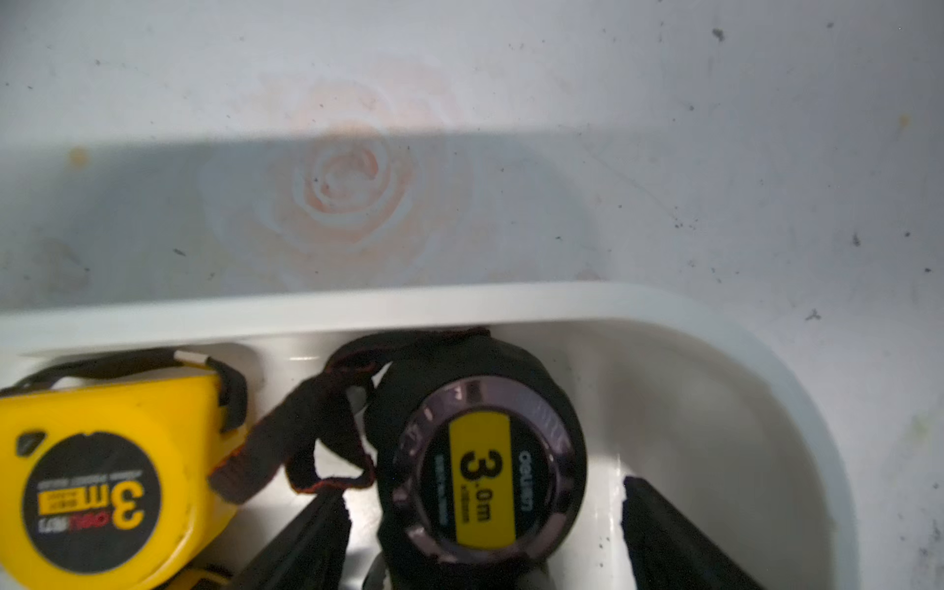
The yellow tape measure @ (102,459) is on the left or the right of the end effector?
left
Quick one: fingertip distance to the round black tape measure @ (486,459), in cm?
1.9
